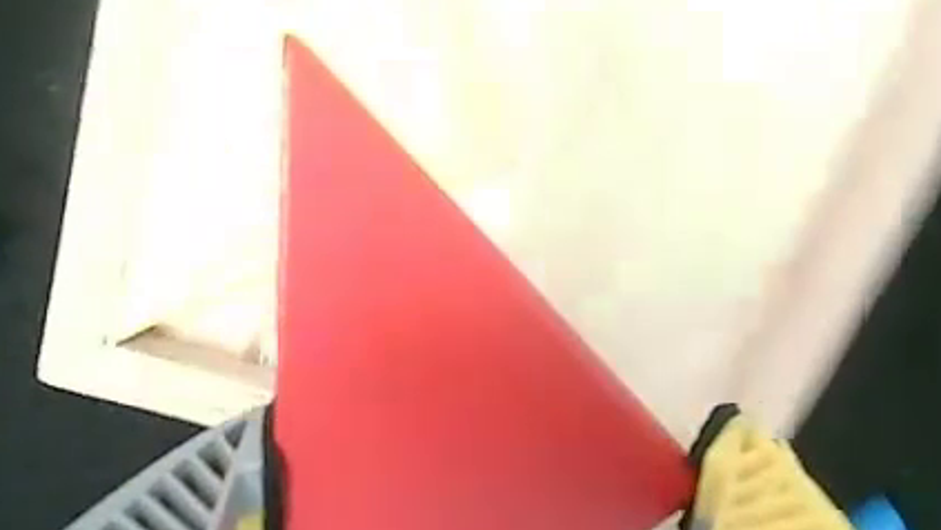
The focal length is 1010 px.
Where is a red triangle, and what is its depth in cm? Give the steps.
Location: (472, 468)
Edge pixels: (274, 417), (652, 422)
Apparent span = sqrt((652 - 274)^2 + (422 - 417)^2) = 378 px
Physical span: about 4.4 cm
Depth = focal length * physical span / apparent span = 1010 * 4.4 / 378 = 11.8 cm
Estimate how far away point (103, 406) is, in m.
0.175
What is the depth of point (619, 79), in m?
0.149
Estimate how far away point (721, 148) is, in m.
0.153
